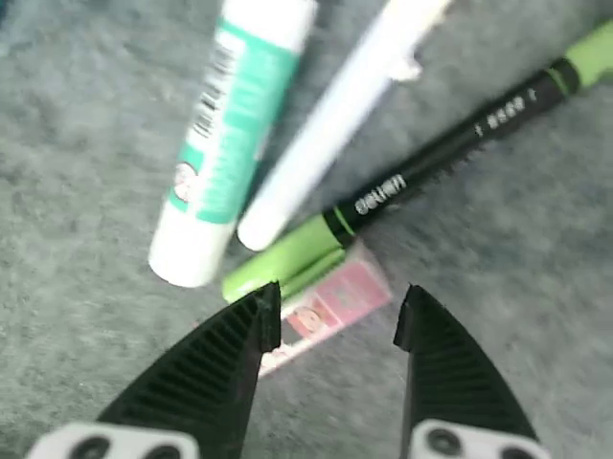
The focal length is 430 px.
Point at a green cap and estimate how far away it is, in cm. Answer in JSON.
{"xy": [301, 258], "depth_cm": 13.5}
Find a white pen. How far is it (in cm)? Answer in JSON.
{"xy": [403, 23], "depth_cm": 10.9}
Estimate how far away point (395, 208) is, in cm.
13.4
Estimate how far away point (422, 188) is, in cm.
13.2
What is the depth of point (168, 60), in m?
0.120
